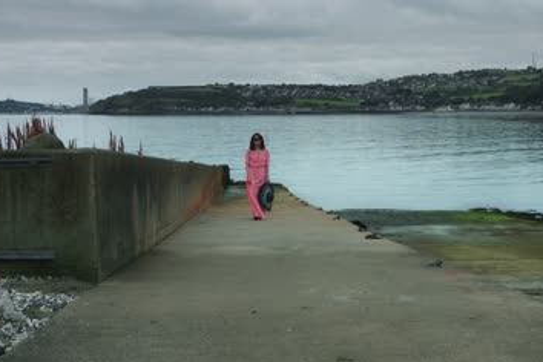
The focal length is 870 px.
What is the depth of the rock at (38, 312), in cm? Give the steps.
Opposite edges: (23, 311), (53, 313)
Real span ~ 22.3 cm
Apparent span = sqrt((53 - 23)**2 + (313 - 311)**2) = 30 px
Depth = focal length * real span / apparent span = 870 * 22.3 / 30 = 646.7 cm
